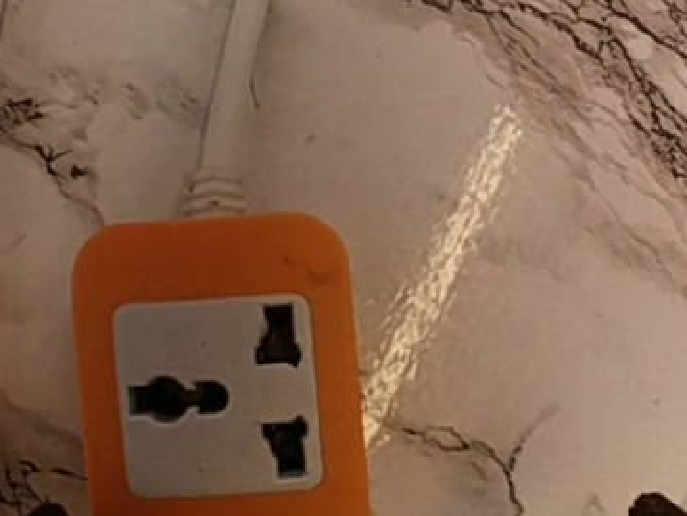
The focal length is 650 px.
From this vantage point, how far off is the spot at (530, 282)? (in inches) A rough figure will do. Around 6 inches
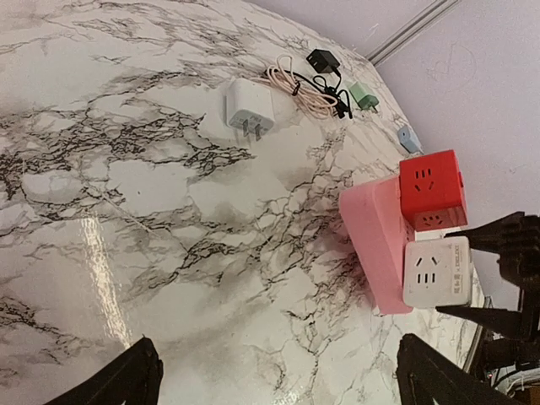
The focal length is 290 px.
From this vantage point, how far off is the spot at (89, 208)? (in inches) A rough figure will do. Around 6 inches
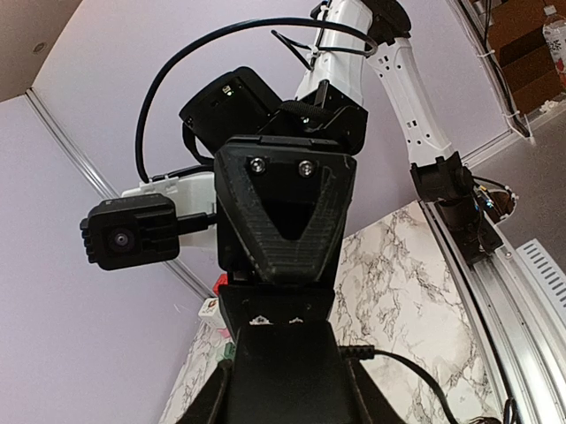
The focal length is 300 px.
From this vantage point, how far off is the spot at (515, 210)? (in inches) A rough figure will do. Around 16 inches
